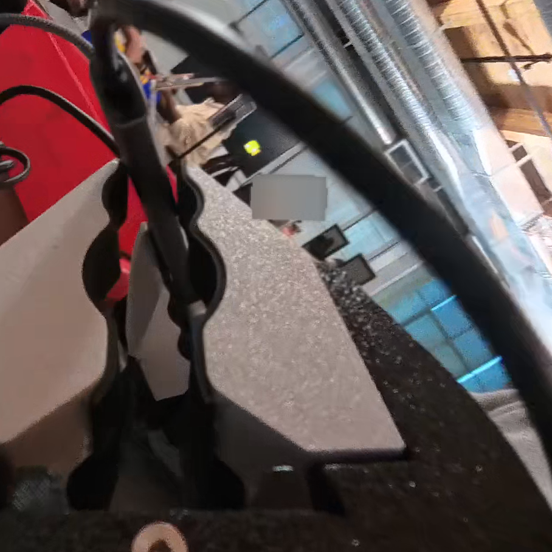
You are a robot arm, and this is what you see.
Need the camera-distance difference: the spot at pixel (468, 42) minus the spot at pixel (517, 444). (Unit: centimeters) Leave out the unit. 491.5
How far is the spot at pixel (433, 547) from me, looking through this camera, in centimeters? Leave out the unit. 6.4
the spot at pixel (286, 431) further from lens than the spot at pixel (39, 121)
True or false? False.
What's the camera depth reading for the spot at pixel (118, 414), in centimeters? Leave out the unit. 7.8
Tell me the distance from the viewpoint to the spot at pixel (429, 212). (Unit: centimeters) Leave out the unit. 6.8
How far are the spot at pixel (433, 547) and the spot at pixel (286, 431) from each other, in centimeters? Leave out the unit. 1.9
